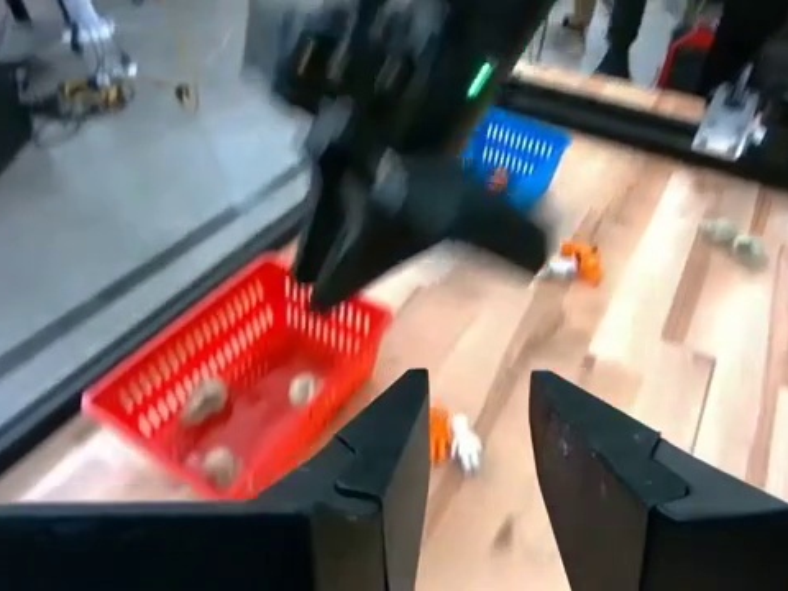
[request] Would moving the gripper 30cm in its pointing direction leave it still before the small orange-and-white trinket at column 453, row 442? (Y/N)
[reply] N
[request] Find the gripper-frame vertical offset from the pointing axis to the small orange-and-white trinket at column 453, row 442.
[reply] down: 14.2cm
